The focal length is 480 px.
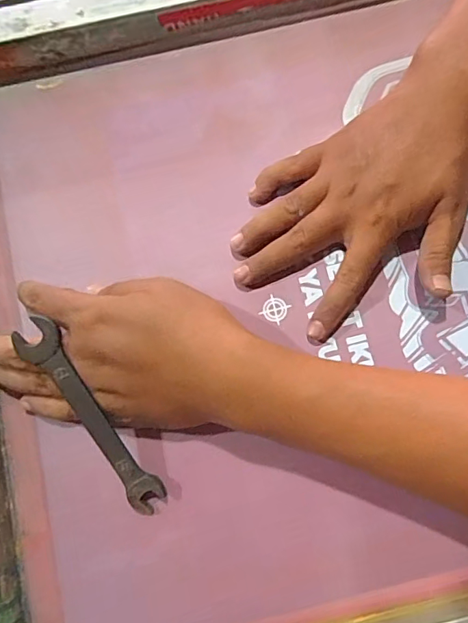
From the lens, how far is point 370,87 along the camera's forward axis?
1.100ft

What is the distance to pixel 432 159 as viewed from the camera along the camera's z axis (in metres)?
0.270

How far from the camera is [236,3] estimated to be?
0.350 m

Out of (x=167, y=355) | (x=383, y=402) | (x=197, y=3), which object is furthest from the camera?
(x=197, y=3)

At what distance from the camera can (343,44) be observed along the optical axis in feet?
1.153

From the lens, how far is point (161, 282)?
288 mm

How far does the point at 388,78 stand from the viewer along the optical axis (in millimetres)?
334

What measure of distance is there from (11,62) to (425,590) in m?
0.431

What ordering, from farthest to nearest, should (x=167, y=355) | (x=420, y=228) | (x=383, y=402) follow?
1. (x=420, y=228)
2. (x=167, y=355)
3. (x=383, y=402)

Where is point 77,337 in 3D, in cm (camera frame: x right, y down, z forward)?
(-8.2, 1.7, 28.0)

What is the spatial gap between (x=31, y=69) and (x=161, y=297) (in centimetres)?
21.3

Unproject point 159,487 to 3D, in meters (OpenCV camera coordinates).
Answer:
(-0.041, 0.105, 0.283)

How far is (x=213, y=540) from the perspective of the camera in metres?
0.277

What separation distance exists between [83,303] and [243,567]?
175 millimetres

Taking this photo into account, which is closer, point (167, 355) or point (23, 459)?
point (167, 355)

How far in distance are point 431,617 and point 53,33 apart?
43.1 cm

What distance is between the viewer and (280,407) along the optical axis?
0.242 metres

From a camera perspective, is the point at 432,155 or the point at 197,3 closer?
the point at 432,155

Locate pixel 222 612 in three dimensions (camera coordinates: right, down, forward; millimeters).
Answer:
(-5, 172, 262)

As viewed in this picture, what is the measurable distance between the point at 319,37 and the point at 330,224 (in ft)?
0.498

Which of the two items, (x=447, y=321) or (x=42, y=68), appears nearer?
(x=447, y=321)

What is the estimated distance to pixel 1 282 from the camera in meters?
0.343

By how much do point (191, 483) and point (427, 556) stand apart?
145mm
